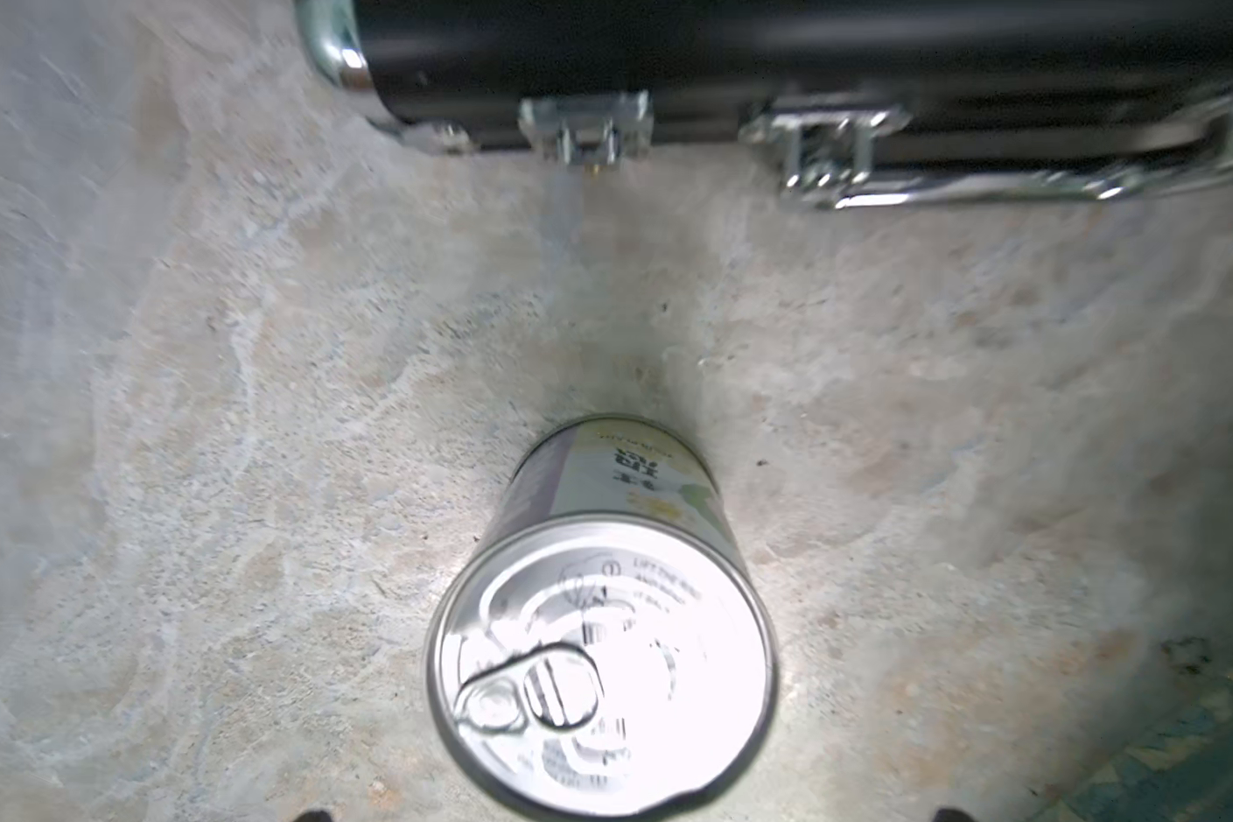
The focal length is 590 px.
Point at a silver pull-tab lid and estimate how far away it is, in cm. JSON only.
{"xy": [605, 637], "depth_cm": 12.2}
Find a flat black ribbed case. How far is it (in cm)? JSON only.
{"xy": [891, 42], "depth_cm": 10.6}
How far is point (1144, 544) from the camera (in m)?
0.201
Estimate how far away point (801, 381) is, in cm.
18.5
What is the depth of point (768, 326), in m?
0.180
